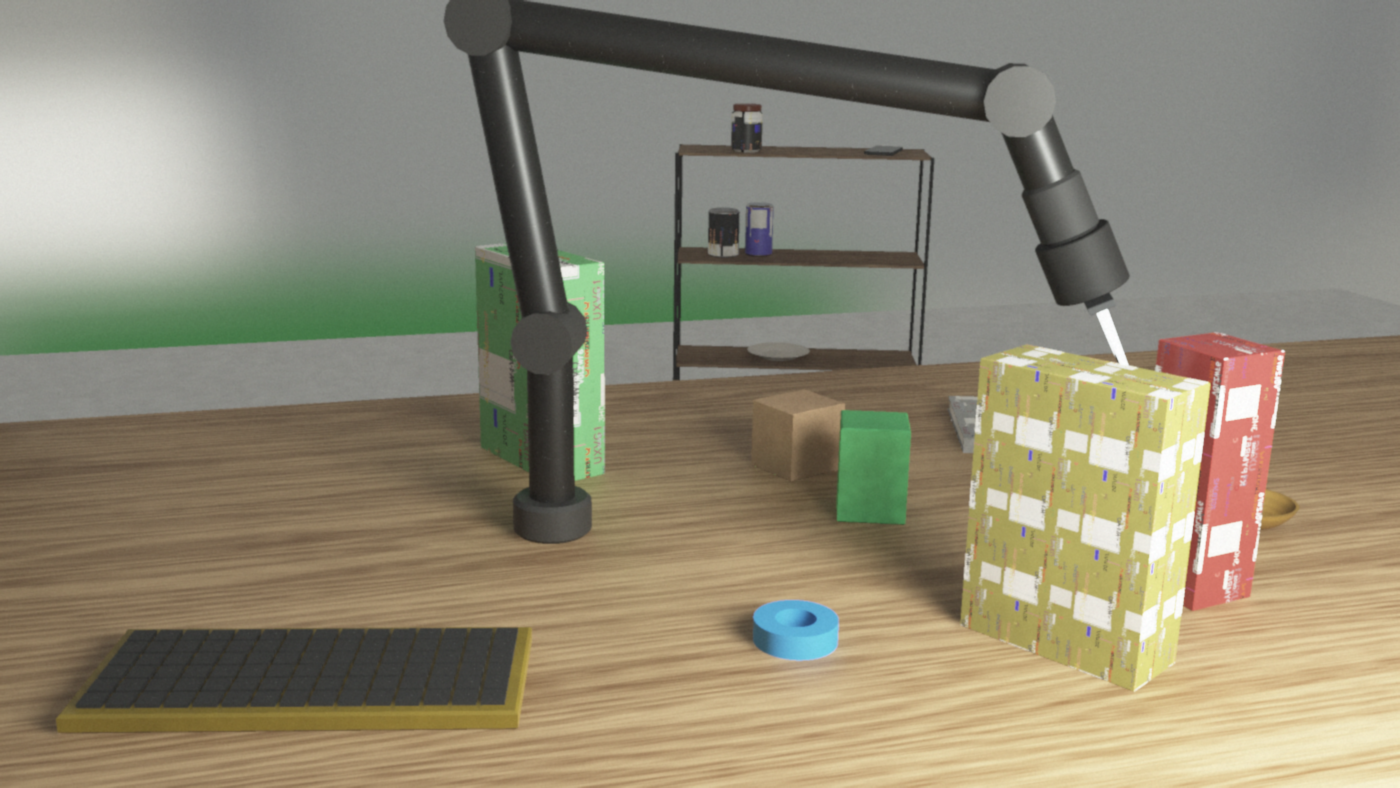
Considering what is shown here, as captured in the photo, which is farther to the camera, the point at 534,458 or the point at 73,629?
the point at 534,458

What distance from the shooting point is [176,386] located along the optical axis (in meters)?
4.813

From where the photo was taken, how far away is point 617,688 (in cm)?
96.7

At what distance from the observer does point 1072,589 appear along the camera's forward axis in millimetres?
993

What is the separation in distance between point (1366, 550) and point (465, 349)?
14.538 feet

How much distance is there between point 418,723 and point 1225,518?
2.131 ft

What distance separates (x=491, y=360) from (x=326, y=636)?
478mm

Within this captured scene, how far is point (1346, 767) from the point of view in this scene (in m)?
0.882

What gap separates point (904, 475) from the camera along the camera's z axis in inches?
49.73

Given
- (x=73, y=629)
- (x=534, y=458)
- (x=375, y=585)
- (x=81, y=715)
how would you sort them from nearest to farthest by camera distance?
(x=81, y=715) < (x=73, y=629) < (x=375, y=585) < (x=534, y=458)

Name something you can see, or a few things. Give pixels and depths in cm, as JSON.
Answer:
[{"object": "block", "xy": [873, 467], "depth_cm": 126.4}]

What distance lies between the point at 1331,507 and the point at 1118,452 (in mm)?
521

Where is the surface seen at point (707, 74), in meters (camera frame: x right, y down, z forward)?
(0.006, -0.259, 1.102)

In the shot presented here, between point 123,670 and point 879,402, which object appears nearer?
point 123,670

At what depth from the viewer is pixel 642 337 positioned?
5618 mm

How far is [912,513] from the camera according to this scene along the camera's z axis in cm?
130.7

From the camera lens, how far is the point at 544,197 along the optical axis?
3.810 feet

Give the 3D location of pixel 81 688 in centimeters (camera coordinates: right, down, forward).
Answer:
(-42.1, 20.1, 92.6)
